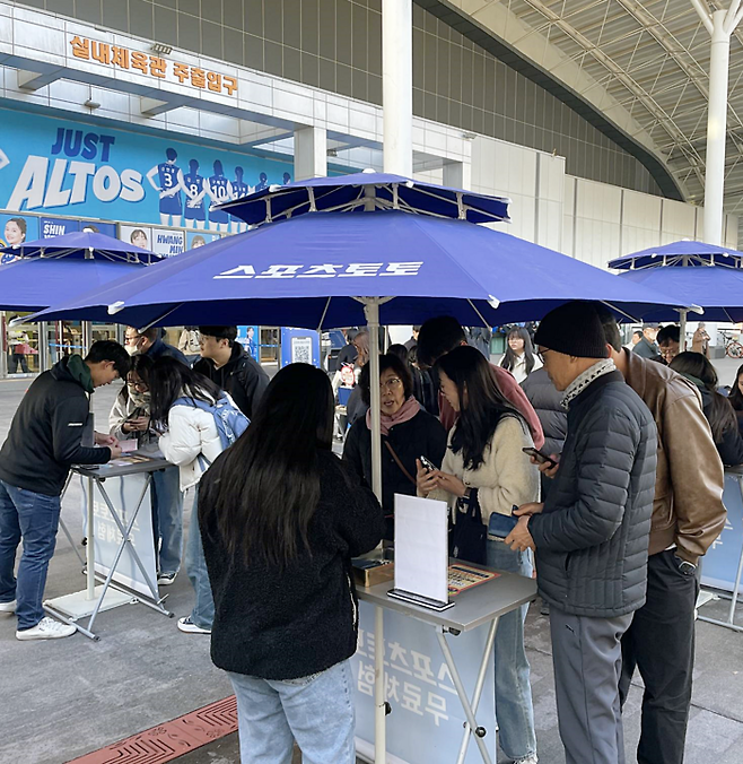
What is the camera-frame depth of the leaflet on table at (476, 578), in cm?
278.3
